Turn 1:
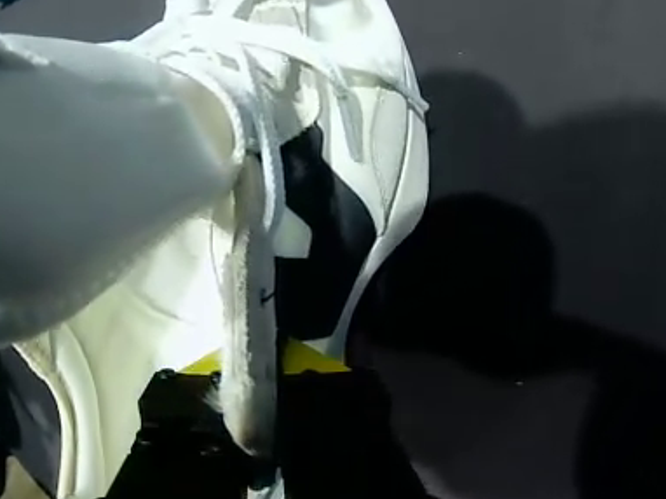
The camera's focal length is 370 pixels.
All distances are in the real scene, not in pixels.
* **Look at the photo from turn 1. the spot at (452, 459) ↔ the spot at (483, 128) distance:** 0.15 meters
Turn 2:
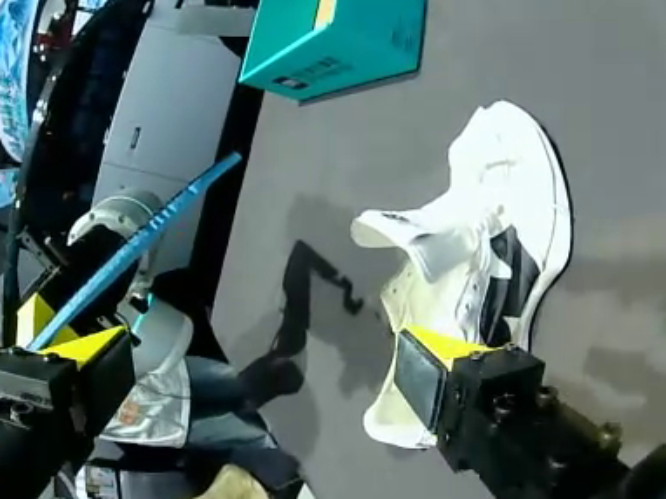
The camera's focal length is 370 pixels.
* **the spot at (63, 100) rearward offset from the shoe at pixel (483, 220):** 1.66 meters
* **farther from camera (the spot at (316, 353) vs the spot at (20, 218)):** The spot at (20, 218)
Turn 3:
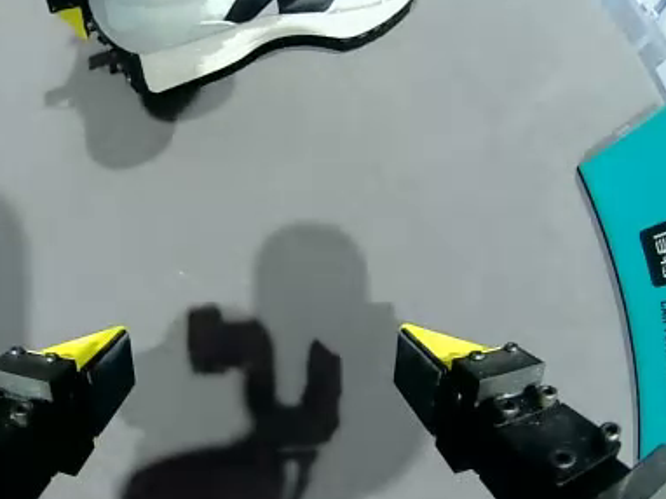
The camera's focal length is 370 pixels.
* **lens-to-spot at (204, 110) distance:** 0.24 meters
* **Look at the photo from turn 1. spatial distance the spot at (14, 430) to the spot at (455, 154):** 0.51 meters
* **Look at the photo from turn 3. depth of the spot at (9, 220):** 0.19 meters
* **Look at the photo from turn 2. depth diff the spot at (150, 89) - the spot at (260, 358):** 1.43 meters
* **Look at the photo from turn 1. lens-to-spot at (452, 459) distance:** 0.15 meters
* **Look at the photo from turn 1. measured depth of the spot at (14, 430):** 0.28 meters
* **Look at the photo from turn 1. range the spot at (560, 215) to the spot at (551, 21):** 0.09 meters
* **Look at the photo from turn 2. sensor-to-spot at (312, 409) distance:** 0.52 meters
